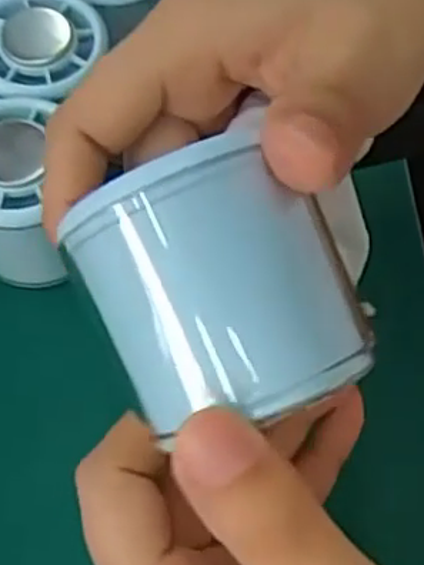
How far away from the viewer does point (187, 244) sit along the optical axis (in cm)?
17.2

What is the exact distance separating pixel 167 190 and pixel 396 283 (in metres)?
0.21

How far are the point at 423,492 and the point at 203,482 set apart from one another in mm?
178

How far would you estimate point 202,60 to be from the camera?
8.20 inches

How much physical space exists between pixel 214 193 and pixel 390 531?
7.05 inches

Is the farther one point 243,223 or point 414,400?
point 414,400

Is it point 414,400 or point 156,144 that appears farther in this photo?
point 414,400

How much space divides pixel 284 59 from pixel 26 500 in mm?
210

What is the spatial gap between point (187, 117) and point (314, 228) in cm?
6.2

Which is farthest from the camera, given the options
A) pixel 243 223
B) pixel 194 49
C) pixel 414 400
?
pixel 414 400

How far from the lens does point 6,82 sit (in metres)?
0.34

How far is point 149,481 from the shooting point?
199mm

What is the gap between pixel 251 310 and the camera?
17.8cm

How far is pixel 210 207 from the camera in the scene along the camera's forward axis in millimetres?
173

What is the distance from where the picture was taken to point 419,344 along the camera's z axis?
355 mm

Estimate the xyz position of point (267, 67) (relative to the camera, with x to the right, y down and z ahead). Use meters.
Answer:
(0.014, -0.053, 0.210)

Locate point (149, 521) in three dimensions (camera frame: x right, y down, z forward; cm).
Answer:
(-1.5, 5.5, 19.2)

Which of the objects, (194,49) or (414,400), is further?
(414,400)

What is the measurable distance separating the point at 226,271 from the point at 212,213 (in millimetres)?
13

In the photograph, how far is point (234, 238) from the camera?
17.6cm

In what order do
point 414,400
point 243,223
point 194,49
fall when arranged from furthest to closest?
point 414,400
point 194,49
point 243,223

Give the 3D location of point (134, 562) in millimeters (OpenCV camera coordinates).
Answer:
(-17, 63, 187)

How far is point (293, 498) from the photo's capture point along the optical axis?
16.2cm
